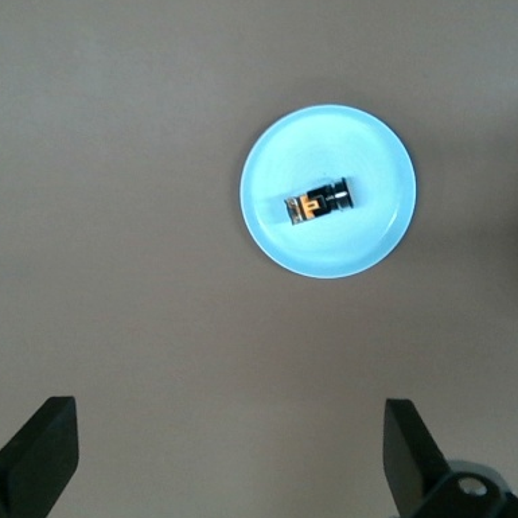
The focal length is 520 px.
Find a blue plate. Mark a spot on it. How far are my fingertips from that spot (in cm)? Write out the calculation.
Where the fingertips would meet: pixel (231, 427), depth ≈ 16.4 cm
Blue plate: pixel (320, 144), depth ≈ 55.8 cm
Forward = object depth - fingertip depth = 55.8 - 16.4 = 39.4 cm
Right of the fingertips ≈ 7.1 cm
Down from the fingertips ≈ -15.4 cm
Total distance = √(forward² + right² + down²) = √(39.4² + 7.1² + (-15.4)²) = 42.9 cm
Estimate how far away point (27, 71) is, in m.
0.56
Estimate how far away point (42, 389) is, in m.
0.65
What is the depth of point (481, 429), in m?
0.63
